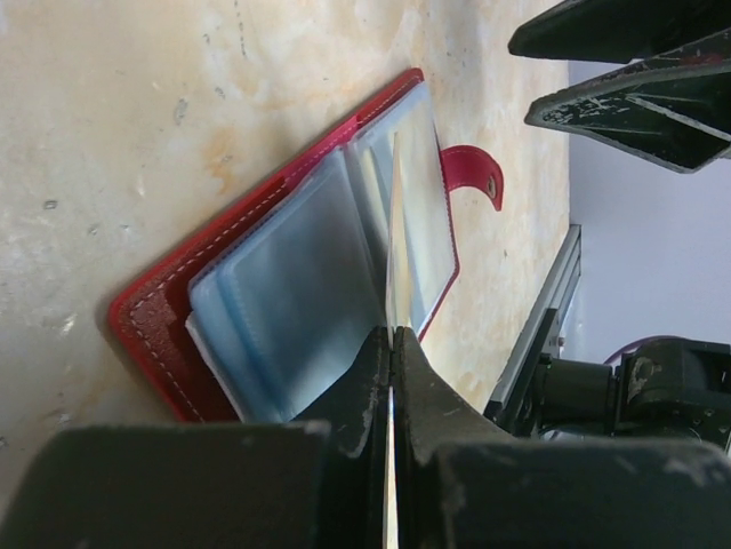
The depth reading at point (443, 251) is 9 in.
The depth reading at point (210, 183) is 5 in.
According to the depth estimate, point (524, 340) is 17 in from the camera.
